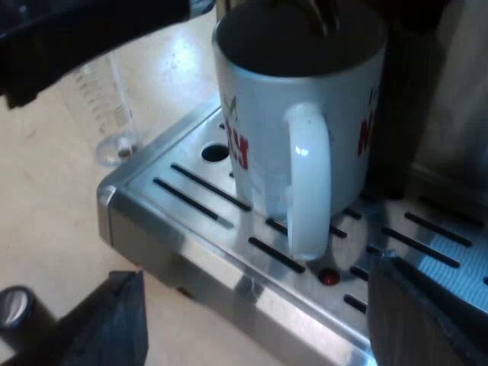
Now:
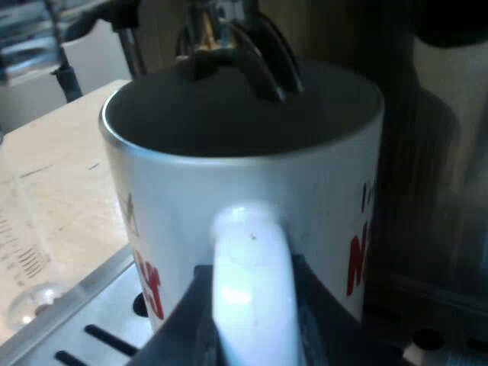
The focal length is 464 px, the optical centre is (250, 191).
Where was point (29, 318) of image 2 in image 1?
[113, 158]
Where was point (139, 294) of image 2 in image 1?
[206, 147]
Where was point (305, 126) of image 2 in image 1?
[336, 56]
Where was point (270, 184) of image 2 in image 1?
[311, 91]
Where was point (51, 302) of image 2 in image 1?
[129, 147]
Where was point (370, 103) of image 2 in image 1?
[379, 41]
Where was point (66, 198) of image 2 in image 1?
[128, 64]
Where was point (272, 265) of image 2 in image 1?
[309, 136]
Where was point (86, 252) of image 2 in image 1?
[150, 113]
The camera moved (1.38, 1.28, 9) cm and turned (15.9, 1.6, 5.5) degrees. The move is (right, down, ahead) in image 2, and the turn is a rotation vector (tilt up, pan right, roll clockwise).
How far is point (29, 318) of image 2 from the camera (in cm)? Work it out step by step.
Match in image 1: (113, 158)
Lens distortion: small
Without the rotation = (113, 158) rotated by (-15.9, -1.6, -5.5) degrees = (99, 303)
Shift in x = 99 - 29 = 70 px
Pixels from centre = 99 - 250 = -151 px
Depth = (focal length * move right - pixels from centre * move ahead) / shift = (464 * 1.38 - (-151) * 9) / 70 = (640.32 - (-1359)) / 70 = 1999.32 / 70 = 28.6 cm
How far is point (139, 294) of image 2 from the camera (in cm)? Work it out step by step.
Match in image 1: (206, 147)
Lens distortion: small
Without the rotation = (206, 147) rotated by (-15.9, -1.6, -5.5) degrees = (194, 282)
Shift in x = 194 - 139 = 55 px
Pixels from centre = 194 - 250 = -56 px
Depth = (focal length * move right - pixels from centre * move ahead) / shift = (464 * 1.38 - (-56) * 9) / 55 = (640.32 - (-504)) / 55 = 1144.32 / 55 = 20.8 cm
